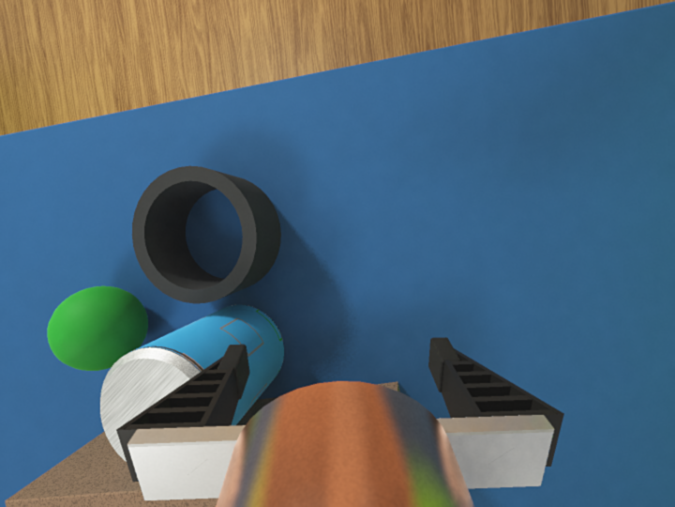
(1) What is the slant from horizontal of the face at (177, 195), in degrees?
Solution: 90°.
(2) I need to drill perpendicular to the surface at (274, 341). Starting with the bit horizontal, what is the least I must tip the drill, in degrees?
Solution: 0°.
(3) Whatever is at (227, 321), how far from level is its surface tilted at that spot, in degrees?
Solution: 90°.
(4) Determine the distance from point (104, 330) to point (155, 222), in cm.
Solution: 8.7 cm.
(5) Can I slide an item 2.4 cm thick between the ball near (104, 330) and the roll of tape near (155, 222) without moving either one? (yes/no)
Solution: Yes.
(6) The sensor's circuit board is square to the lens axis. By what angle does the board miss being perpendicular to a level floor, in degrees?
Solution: 78°.
